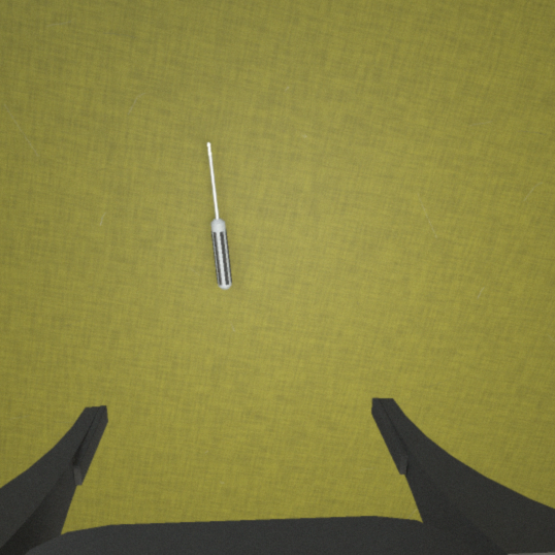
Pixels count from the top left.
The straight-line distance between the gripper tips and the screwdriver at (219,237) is 0.296 m.
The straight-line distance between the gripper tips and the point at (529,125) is 0.405 m.
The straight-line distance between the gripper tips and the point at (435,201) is 0.357 m.
